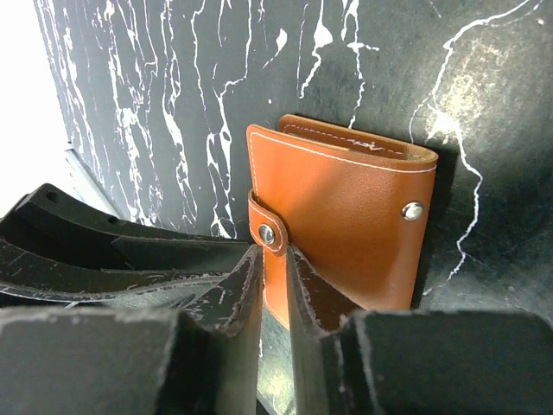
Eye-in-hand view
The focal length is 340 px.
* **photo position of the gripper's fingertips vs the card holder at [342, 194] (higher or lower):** lower
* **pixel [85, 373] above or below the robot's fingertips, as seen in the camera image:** below
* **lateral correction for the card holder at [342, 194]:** right
